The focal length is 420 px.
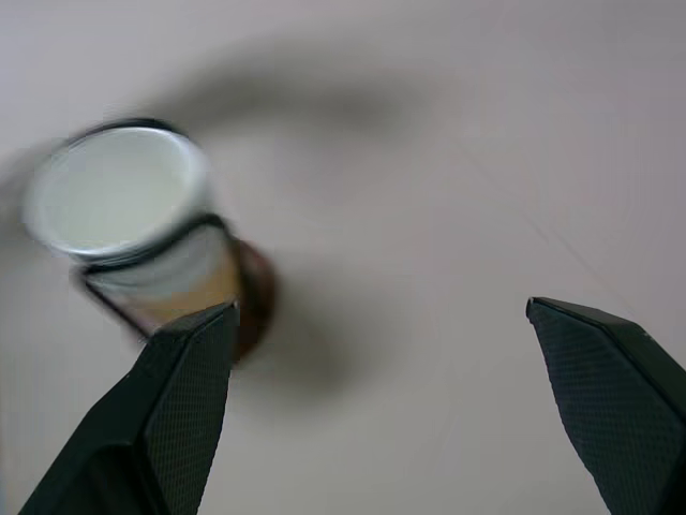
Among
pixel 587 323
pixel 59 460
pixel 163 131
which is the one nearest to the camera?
pixel 59 460

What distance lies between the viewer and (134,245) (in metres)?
0.160

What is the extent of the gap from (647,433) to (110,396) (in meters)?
0.081

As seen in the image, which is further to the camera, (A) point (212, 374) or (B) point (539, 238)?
(B) point (539, 238)

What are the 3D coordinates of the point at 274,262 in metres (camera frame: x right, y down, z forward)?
(-0.043, 0.004, 0.299)

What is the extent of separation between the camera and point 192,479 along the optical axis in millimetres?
70

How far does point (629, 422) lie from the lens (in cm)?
6.7

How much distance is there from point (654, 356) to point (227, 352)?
0.265ft

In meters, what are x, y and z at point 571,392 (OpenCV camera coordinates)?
(0.047, 0.027, 0.084)

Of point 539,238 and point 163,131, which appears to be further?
point 539,238

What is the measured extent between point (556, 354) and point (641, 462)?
0.087 ft

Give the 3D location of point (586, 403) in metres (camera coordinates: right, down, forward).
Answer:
(0.047, 0.028, 0.079)

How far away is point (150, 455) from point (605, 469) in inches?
2.95

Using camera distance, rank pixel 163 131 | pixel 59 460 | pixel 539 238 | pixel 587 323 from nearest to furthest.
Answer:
pixel 59 460 → pixel 587 323 → pixel 163 131 → pixel 539 238

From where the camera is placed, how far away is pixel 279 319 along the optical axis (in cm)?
28.3

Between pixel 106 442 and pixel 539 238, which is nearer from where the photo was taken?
pixel 106 442

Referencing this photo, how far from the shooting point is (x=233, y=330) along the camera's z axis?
0.328ft

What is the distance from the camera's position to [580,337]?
80mm

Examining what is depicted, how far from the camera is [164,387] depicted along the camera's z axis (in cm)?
6.3

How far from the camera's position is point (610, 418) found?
0.072 metres

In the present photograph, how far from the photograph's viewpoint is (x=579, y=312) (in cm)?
8.4

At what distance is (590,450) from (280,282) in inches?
9.18
